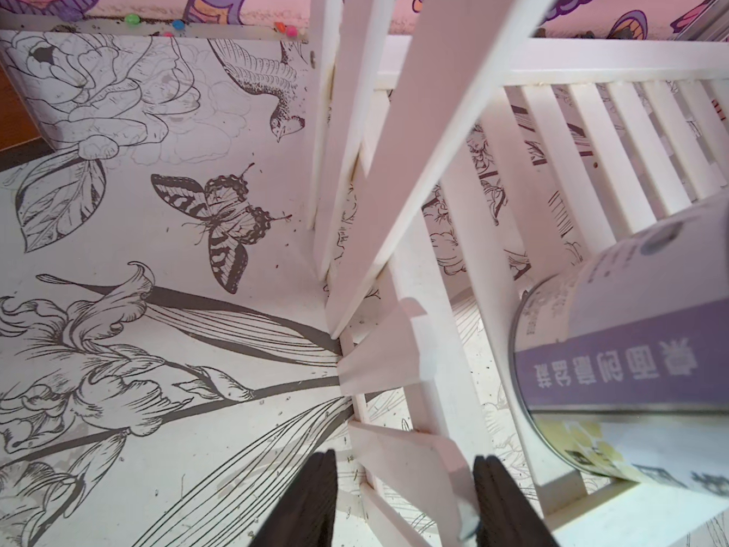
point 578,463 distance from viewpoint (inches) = 4.7
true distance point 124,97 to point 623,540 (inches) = 14.5
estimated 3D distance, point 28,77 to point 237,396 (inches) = 9.9
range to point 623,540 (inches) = 4.7
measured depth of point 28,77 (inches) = 10.8
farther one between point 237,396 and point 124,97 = point 124,97
